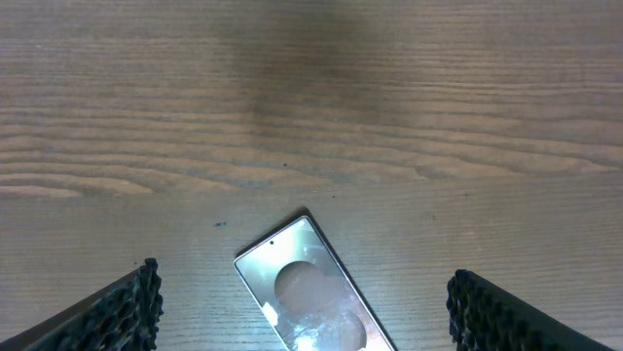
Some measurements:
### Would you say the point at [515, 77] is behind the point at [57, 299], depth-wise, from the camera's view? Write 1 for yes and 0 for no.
1

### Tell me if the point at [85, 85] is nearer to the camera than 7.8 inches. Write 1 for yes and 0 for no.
0

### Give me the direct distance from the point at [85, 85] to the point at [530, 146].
16.5 inches.

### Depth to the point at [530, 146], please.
12.0 inches.

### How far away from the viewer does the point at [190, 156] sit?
11.1 inches.

